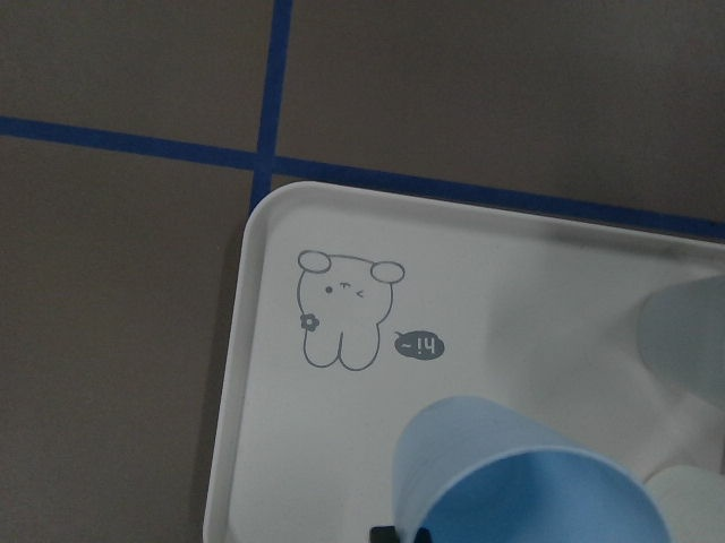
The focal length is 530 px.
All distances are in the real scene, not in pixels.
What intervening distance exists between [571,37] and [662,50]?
5.7cm

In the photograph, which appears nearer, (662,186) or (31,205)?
(31,205)

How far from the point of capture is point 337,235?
293mm

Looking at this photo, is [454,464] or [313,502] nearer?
[454,464]

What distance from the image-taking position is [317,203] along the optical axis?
291 millimetres

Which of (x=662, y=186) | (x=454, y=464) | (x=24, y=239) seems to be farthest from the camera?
(x=662, y=186)

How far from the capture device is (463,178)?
302 mm

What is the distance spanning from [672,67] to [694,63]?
0.01 meters

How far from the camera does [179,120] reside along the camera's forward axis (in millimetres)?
289

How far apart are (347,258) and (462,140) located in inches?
3.75

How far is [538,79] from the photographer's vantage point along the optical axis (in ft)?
1.00

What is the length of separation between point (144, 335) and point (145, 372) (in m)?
0.02

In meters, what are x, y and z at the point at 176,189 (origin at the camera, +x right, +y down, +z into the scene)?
(-0.102, -0.046, 0.289)

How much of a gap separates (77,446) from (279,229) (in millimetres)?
162

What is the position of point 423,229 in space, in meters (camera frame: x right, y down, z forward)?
(0.034, -0.025, 0.297)

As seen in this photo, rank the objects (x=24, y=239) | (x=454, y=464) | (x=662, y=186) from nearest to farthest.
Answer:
(x=454, y=464)
(x=24, y=239)
(x=662, y=186)

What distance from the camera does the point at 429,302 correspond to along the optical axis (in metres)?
0.30

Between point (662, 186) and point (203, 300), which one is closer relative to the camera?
point (203, 300)

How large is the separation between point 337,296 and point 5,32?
0.23 m

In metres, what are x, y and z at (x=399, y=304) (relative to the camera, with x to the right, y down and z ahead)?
(0.021, 0.018, 0.297)

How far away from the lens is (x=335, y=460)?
0.29 metres

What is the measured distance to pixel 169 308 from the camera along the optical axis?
289mm

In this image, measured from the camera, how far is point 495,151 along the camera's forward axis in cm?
30.4
